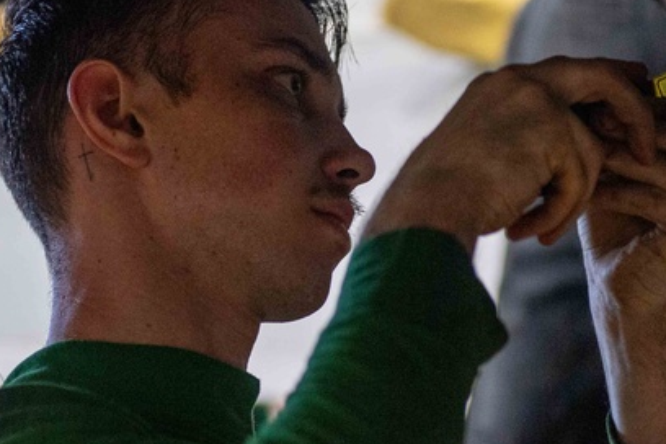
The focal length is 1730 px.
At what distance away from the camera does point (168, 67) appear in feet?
2.89

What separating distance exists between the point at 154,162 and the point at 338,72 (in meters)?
0.16

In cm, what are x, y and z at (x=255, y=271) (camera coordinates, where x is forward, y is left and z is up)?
(86, 4, -2)

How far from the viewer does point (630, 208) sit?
0.87 m

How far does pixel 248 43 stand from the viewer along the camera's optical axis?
2.94ft

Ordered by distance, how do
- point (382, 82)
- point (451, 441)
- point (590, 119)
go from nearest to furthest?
point (451, 441) → point (590, 119) → point (382, 82)

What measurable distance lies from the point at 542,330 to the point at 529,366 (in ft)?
0.15

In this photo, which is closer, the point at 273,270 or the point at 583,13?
the point at 273,270

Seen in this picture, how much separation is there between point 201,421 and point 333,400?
0.18 meters

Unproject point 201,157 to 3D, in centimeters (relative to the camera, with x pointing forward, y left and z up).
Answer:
(86, 7, 3)

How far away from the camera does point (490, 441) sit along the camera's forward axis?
202 cm

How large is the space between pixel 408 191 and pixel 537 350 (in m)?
1.30

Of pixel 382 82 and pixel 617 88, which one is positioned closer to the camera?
pixel 617 88

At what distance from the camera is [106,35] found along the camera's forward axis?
0.91 metres

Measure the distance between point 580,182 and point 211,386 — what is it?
0.21 metres

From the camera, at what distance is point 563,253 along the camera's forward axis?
2.02 m

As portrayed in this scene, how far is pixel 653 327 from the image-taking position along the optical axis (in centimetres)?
94

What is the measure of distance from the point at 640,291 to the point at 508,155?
191 millimetres

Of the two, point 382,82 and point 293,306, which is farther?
point 382,82

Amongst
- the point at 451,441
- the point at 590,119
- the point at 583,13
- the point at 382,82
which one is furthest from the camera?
the point at 382,82

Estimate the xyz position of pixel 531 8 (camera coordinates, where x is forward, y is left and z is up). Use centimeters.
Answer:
(218, -25, 27)

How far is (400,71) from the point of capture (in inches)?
135

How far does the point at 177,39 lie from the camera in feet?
2.92
